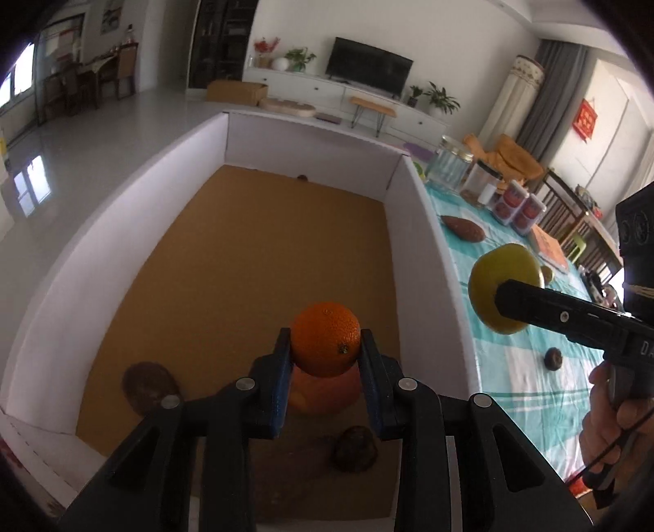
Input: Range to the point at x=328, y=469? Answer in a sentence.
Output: Along the camera's viewing axis, the point at x=328, y=469 is 14.2 centimetres out.
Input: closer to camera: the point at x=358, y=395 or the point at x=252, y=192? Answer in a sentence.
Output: Out of the point at x=358, y=395 and the point at x=252, y=192, closest to the camera is the point at x=358, y=395.
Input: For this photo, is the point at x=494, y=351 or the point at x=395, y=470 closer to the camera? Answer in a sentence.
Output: Looking at the point at x=494, y=351 and the point at x=395, y=470, the camera sits closer to the point at x=395, y=470.
